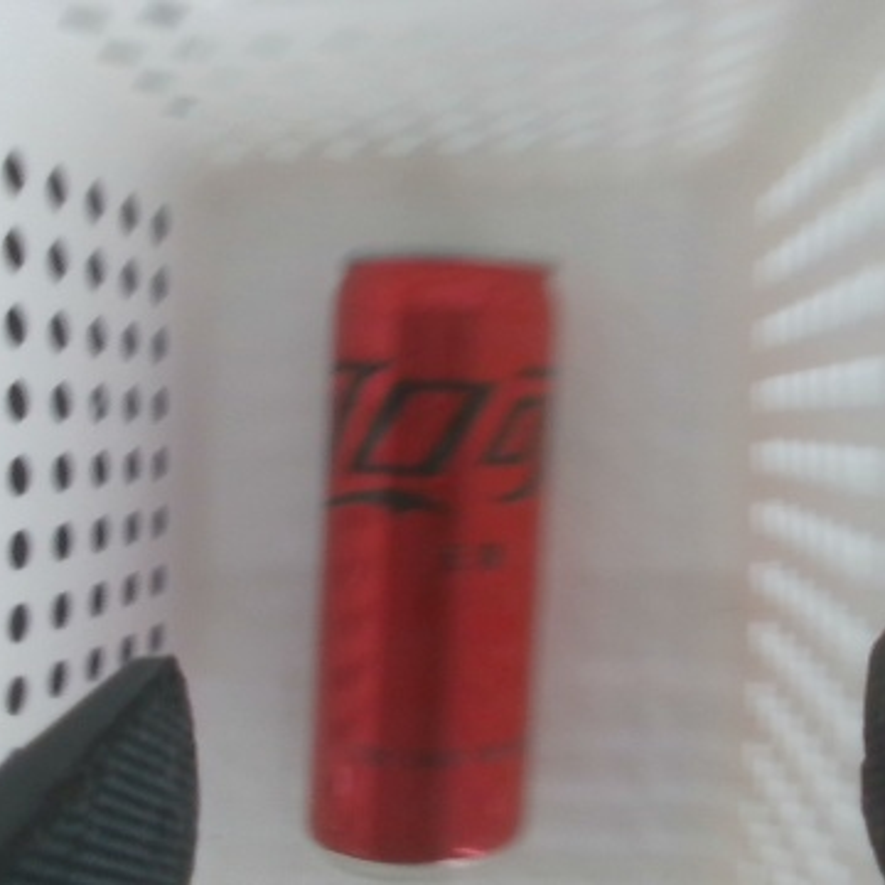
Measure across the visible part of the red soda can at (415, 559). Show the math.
True size ≈ 4.4 cm
Edge pixels: (326, 555), (537, 566)
Size in pixels = √((537 − 326)² + (566 − 555)²) = 211 px
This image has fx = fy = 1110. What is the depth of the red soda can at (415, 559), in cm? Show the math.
Distance from the camera = focal length × true size ÷ size in pixels = 1110 × 4.4 ÷ 211 = 23.1 cm
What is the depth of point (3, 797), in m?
0.09
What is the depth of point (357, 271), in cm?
22.7
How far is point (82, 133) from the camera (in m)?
0.24
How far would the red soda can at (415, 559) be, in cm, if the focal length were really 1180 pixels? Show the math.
Distance from the camera = focal length × true size ÷ size in pixels = 1180 × 4.4 ÷ 211 = 24.6 cm
